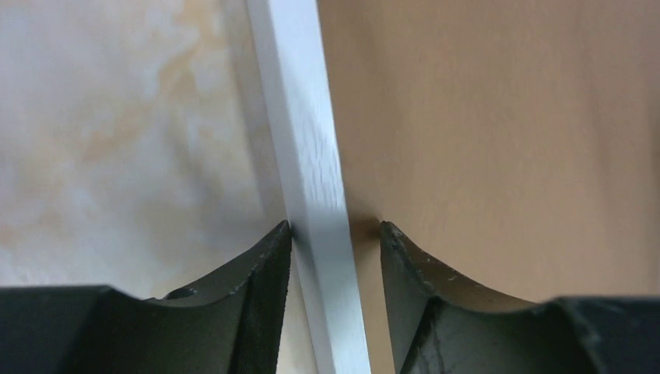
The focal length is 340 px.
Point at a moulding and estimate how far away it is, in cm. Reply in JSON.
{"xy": [300, 116], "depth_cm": 12.7}
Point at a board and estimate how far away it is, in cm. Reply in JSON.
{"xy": [506, 141], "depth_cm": 18.6}
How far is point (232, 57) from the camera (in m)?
0.13
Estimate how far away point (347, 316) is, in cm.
15.3
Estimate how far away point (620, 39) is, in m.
0.22
